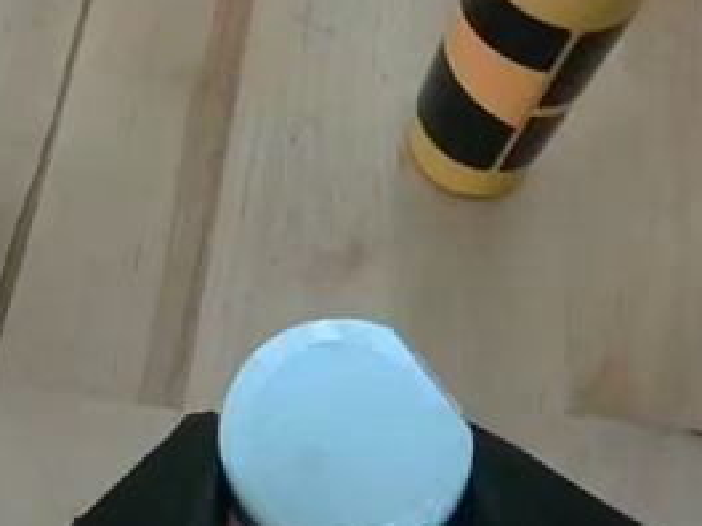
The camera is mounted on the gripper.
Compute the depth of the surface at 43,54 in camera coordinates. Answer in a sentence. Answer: The surface at 43,54 lies at roughly 22.2 centimetres from the camera.
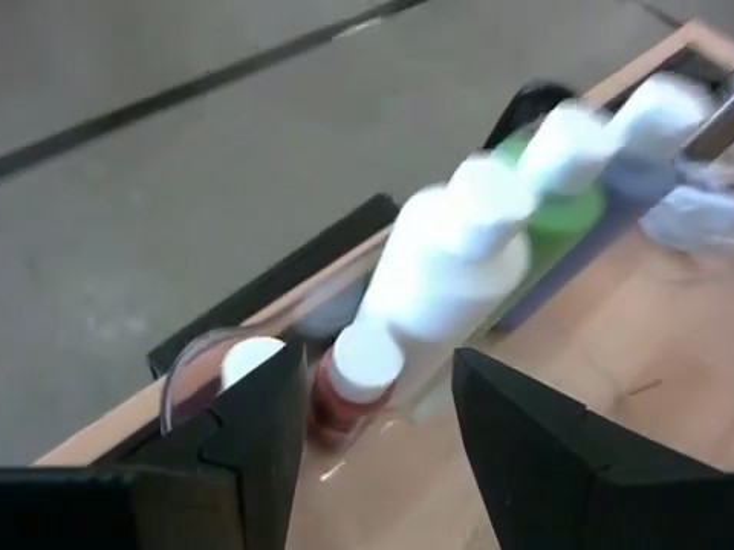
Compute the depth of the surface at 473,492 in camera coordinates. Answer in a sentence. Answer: The surface at 473,492 lies at roughly 27.2 centimetres from the camera.
